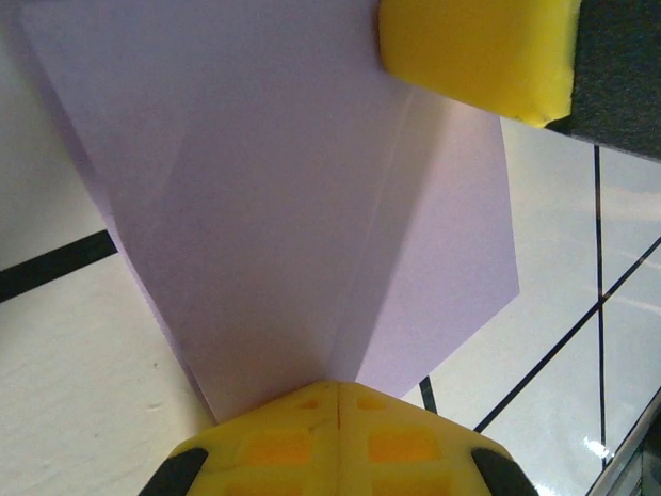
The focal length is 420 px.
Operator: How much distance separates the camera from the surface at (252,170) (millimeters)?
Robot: Roughly 75 millimeters from the viewpoint.
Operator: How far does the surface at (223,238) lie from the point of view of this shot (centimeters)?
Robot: The depth is 7.4 centimeters.
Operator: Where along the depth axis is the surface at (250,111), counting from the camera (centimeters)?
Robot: 7.3 centimeters from the camera.
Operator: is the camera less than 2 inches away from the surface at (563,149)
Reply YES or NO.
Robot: NO.
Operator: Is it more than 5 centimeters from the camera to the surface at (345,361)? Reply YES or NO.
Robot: YES.
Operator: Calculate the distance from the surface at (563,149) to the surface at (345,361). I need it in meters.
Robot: It comes to 0.100 meters.
